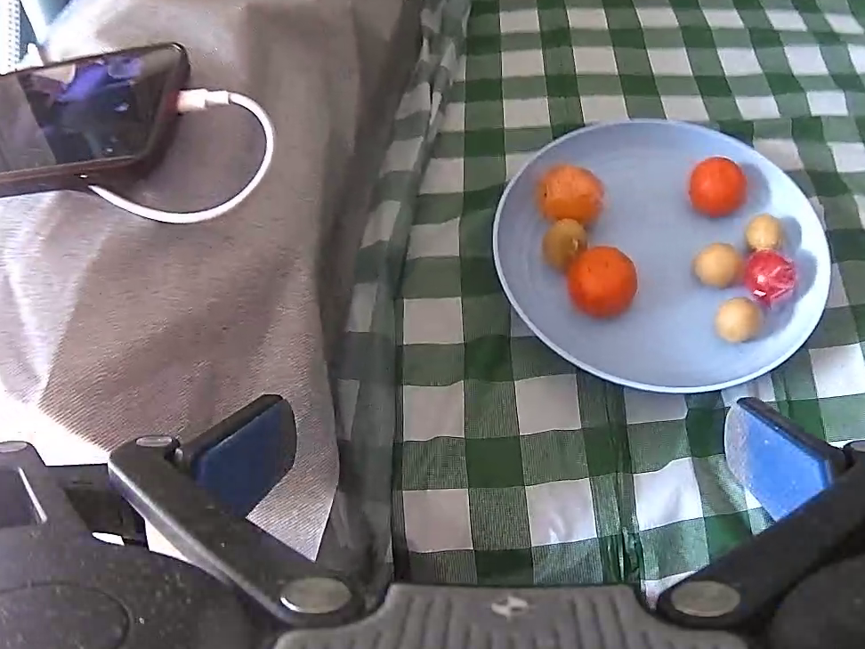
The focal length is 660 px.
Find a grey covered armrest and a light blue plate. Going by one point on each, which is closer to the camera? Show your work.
Grey covered armrest: pixel (196, 111), depth ≈ 25.7 cm
Light blue plate: pixel (650, 361), depth ≈ 34.5 cm
Depths: 25.7 < 34.5
Closer: grey covered armrest
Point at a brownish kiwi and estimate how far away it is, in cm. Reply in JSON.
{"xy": [564, 242], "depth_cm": 37.3}
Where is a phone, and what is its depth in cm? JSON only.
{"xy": [44, 120], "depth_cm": 24.0}
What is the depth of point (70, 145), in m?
0.23
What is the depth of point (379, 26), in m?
0.44
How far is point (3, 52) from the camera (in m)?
0.54
